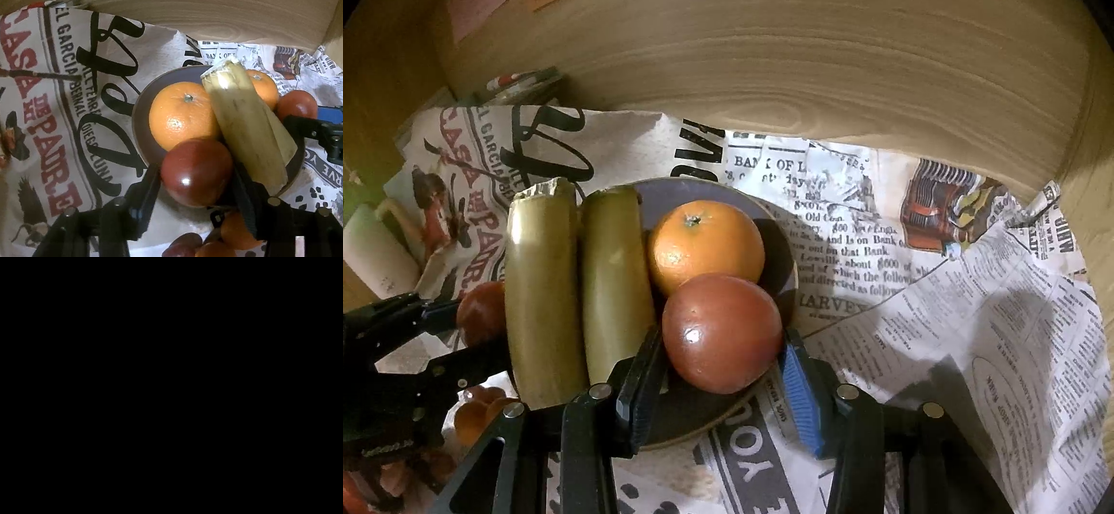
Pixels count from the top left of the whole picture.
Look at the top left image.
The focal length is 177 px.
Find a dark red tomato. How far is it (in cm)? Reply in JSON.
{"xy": [197, 171], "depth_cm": 9.6}
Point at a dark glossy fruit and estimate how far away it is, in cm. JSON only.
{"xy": [181, 250], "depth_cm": 10.3}
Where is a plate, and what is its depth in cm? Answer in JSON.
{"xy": [140, 121], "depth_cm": 16.6}
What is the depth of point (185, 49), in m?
0.242
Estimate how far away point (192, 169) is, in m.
0.096
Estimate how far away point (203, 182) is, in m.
0.095
